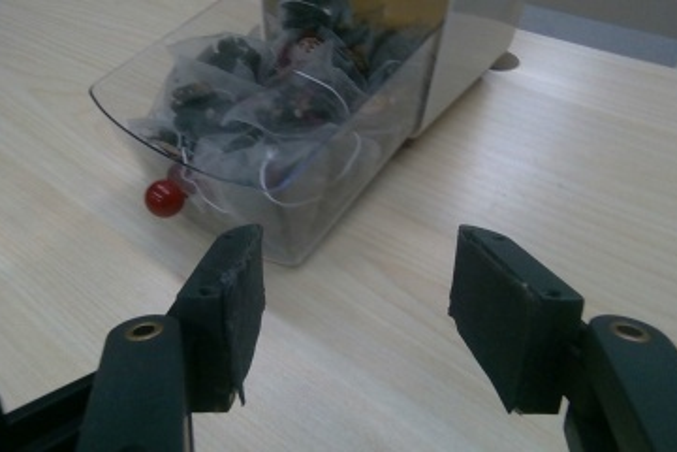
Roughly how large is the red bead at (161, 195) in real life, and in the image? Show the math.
True span ≈ 1.6 cm
Endpoints: (151, 185), (177, 212)
Apparent span = sqrt((177 - 151)^2 + (212 - 185)^2) = 37 px
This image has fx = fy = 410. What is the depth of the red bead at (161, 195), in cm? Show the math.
Distance from the camera = focal length * true span / apparent span = 410 * 1.6 / 37 = 17.7 cm
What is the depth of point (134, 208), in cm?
22.6
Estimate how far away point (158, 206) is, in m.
0.182
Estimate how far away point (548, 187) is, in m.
0.248
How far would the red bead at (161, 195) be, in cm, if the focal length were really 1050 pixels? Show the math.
Distance from the camera = focal length * true span / apparent span = 1050 * 1.6 / 37 = 45.4 cm
